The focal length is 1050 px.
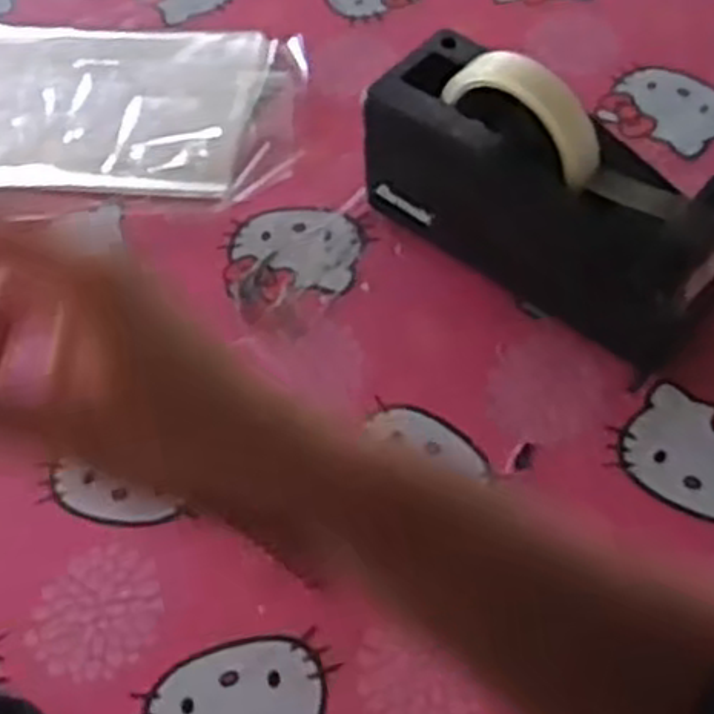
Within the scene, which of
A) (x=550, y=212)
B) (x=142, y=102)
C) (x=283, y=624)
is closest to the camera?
(x=283, y=624)

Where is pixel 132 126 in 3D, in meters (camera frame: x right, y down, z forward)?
(-0.150, -0.154, 0.694)

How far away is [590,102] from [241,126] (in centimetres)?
23.0

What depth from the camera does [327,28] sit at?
75.6cm

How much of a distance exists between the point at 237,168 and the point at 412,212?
0.127m

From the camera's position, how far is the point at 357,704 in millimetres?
474

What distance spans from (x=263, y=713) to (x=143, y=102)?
421 millimetres

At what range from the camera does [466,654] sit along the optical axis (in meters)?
0.341

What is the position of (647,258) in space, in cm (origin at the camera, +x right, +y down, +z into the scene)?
(14.2, -4.8, 52.1)

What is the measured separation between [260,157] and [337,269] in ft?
0.343

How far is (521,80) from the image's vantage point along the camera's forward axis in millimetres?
536

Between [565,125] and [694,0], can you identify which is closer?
[565,125]

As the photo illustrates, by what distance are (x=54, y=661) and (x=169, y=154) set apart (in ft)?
1.067

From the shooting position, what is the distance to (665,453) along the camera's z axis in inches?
21.37

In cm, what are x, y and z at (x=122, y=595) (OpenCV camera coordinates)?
(-11.4, 11.6, 51.1)

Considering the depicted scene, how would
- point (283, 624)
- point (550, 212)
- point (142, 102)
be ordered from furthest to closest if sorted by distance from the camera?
point (142, 102) > point (550, 212) > point (283, 624)

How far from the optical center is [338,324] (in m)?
0.596

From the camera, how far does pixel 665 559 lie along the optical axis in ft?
1.669

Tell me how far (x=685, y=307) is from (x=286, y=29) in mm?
368

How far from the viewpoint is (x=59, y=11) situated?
2.582 feet

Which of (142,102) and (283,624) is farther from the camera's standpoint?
(142,102)

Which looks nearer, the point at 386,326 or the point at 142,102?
the point at 386,326

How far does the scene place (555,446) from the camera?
1.790 feet
